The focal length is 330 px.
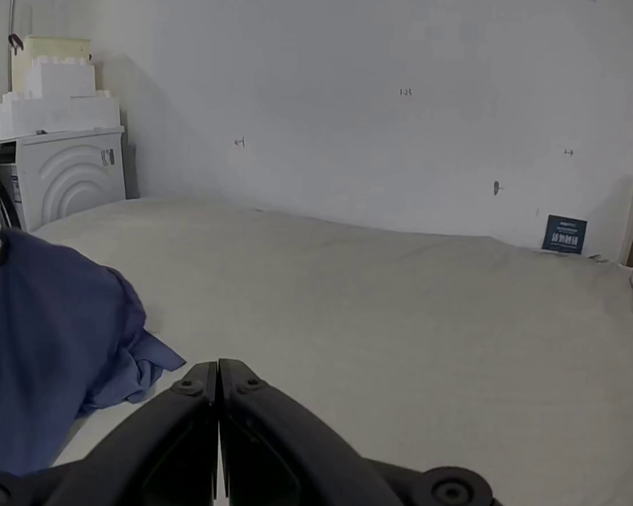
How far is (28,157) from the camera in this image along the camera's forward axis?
79.2 cm

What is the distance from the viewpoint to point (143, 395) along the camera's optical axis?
32.9cm

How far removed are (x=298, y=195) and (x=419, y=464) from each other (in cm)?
102.5

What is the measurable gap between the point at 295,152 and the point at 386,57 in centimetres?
47.2

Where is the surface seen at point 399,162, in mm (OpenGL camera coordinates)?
(292, 294, -1064)

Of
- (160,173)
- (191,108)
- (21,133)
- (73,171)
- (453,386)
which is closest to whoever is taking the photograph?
(453,386)

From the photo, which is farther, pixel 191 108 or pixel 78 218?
pixel 191 108

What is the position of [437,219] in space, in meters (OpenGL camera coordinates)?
(0.421, 0.105, -1.087)

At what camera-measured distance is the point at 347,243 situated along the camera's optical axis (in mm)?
914

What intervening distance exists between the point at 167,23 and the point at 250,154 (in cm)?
75.2

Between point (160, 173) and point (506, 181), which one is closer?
point (506, 181)

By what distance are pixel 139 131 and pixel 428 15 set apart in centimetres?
136.1

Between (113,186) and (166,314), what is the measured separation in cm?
106.1

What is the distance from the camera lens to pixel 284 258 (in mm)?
777

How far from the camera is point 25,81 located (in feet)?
2.614

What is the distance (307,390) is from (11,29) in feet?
7.738

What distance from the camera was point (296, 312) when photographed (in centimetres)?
56.1

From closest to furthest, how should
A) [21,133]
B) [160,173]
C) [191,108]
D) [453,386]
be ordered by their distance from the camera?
[453,386]
[21,133]
[191,108]
[160,173]

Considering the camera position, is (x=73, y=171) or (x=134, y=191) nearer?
(x=73, y=171)

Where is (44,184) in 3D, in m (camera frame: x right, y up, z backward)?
(-0.989, 0.245, -0.881)

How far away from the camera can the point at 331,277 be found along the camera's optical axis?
70.7 centimetres

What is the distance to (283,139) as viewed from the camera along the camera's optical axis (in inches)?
45.36

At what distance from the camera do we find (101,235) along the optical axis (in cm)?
81.2
